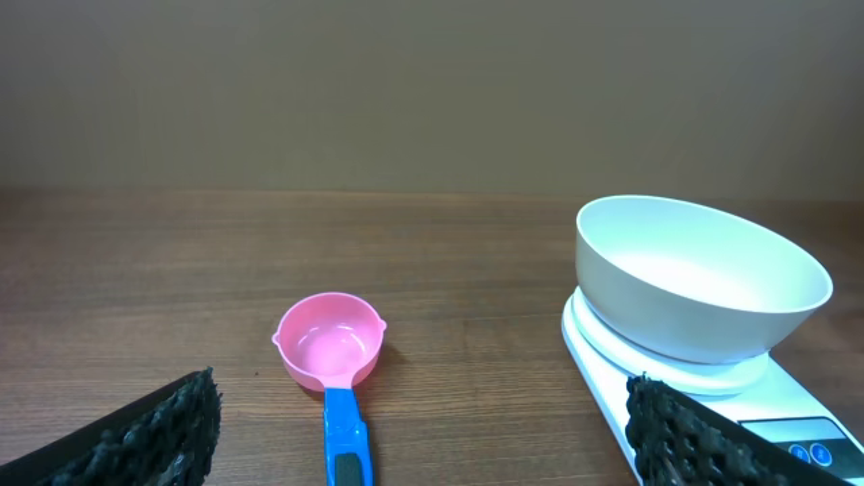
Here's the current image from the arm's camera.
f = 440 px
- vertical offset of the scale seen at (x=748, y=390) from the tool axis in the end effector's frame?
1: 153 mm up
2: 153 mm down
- 2: 153 mm down
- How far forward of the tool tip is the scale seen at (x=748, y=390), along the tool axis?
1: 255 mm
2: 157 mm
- 2: 157 mm
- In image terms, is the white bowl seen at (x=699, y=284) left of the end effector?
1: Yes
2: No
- 2: No
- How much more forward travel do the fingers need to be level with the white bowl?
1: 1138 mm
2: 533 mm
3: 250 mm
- 3: 250 mm
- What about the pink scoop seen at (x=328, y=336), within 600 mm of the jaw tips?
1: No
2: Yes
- 2: Yes
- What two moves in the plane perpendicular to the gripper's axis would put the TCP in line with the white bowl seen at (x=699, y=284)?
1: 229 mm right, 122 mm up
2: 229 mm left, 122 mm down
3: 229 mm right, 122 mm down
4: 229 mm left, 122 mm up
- 3: 229 mm right, 122 mm down
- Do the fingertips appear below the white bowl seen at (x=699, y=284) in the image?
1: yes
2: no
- 1: yes
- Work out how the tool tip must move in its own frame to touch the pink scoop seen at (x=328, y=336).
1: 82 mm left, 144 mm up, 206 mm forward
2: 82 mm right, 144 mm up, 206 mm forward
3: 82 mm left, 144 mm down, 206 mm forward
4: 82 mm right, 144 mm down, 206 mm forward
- 3: 82 mm left, 144 mm down, 206 mm forward
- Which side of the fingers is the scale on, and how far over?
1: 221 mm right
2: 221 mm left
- 1: 221 mm right
